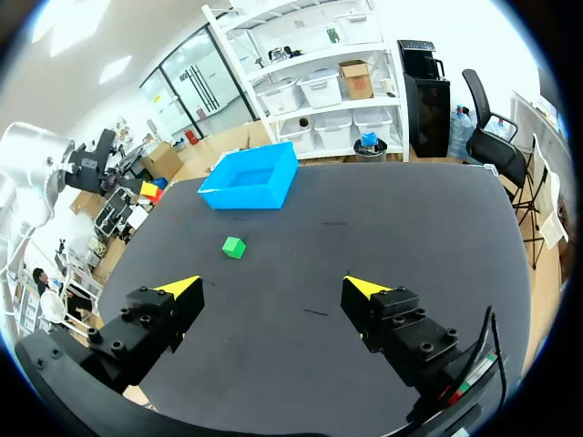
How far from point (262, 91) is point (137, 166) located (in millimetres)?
3262

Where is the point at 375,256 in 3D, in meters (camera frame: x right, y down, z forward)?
(0.146, 0.067, 0.266)

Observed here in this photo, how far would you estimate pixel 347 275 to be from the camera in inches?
10.44

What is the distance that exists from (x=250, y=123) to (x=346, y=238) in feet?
11.460

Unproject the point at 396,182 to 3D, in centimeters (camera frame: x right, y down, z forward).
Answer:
(23.8, -6.2, 34.2)

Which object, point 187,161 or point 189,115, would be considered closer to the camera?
point 187,161

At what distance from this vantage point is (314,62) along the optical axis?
1310 millimetres

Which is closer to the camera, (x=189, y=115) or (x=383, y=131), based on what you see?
(x=383, y=131)

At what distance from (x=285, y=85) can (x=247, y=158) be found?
3.329ft

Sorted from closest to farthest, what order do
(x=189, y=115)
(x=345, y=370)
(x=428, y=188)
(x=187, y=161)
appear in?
(x=345, y=370) < (x=428, y=188) < (x=187, y=161) < (x=189, y=115)

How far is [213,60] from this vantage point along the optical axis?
2.601 m

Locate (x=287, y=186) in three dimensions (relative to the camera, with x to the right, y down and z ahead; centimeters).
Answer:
(1.5, -6.0, 43.9)

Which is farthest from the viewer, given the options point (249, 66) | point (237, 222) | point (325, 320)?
point (249, 66)

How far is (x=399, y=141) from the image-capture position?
1268 mm

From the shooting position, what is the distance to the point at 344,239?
30.9 cm

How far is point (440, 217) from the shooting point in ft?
0.823

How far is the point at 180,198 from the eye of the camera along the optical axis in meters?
0.659

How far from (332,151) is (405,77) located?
0.957 m

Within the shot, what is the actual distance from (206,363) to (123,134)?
5119 mm

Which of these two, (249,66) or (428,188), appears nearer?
(428,188)

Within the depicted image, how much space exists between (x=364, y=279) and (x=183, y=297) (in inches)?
9.64

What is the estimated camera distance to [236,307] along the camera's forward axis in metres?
0.296

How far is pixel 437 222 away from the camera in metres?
0.248
